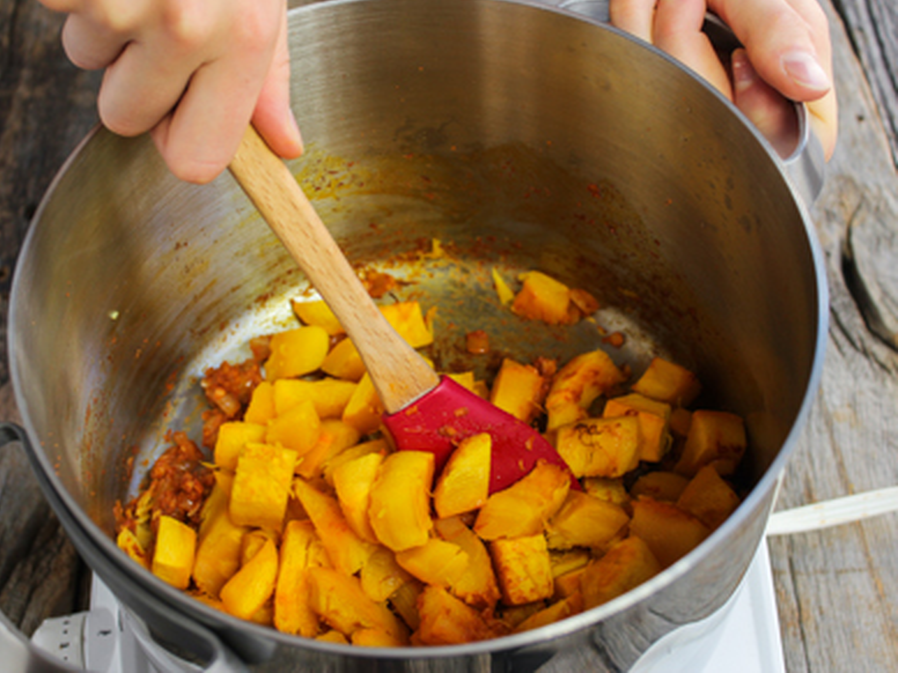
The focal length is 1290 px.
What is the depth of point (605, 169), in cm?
50.5
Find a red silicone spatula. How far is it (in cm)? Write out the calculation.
Location: (378, 341)
Opposite edges: (234, 160), (508, 484)
Span in pixels = sqrt((508 - 234)^2 + (484 - 160)^2) = 424 px
Actual span: about 15.1 cm
Depth = focal length * actual span / span in pixels = 1290 * 15.1 / 424 = 45.9 cm
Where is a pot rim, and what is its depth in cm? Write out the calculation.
Location: (480, 644)
Opposite edges: (63, 505), (827, 311)
Span in pixels = sqrt((827 - 63)^2 + (505 - 311)^2) = 788 px
Actual span: about 20.5 cm
Depth = focal length * actual span / span in pixels = 1290 * 20.5 / 788 = 33.6 cm
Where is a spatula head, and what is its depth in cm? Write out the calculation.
Location: (470, 422)
Opposite edges: (387, 415), (579, 484)
Span in pixels = sqrt((579 - 387)^2 + (484 - 415)^2) = 204 px
Actual span: about 7.3 cm
Depth = focal length * actual span / span in pixels = 1290 * 7.3 / 204 = 46.2 cm
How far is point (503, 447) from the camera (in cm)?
46.3
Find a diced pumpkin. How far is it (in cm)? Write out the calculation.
Location: (295, 581)
Opposite edges: (292, 632), (297, 521)
Span in pixels = sqrt((297 - 292)^2 + (632 - 521)^2) = 111 px
Actual span: about 3.8 cm
Depth = focal length * actual span / span in pixels = 1290 * 3.8 / 111 = 44.2 cm
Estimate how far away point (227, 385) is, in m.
0.526
